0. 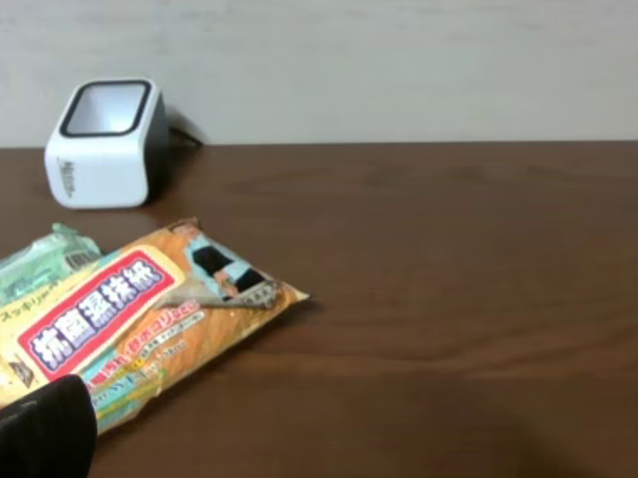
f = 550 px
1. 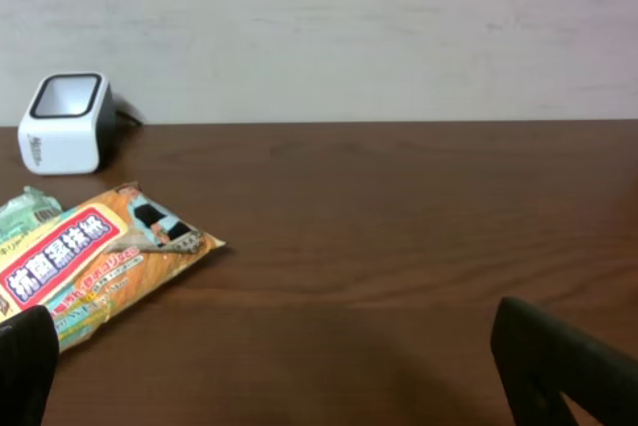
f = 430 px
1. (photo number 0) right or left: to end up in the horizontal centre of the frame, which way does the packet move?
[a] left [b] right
[b] right
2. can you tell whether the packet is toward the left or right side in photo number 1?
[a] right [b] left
[b] left
